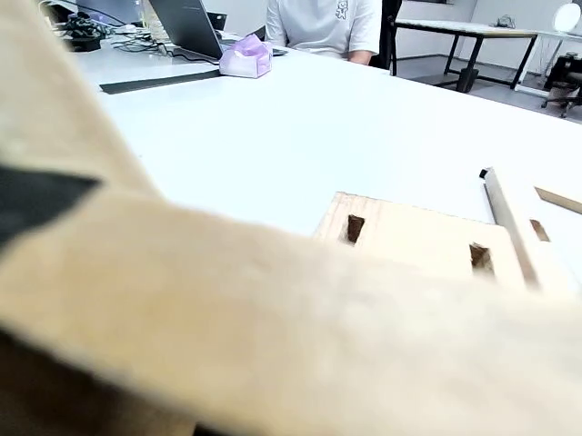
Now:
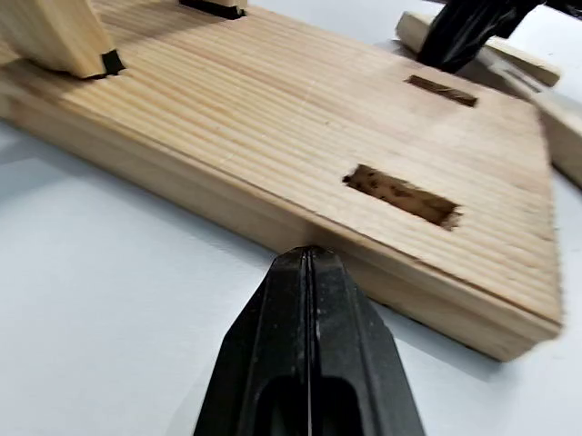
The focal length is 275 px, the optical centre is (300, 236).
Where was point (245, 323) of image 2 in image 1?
on the gripper
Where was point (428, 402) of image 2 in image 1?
out of view
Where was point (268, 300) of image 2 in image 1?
on the gripper
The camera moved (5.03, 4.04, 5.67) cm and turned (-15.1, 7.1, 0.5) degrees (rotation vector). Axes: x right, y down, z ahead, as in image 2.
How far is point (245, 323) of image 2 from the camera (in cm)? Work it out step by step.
Same point in image 1: it moves with the camera, so can't triangulate
Depth ≈ 6.3 cm
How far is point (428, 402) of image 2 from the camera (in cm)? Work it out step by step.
Same point in image 1: out of view, so can't triangulate
Depth ≈ 7.7 cm
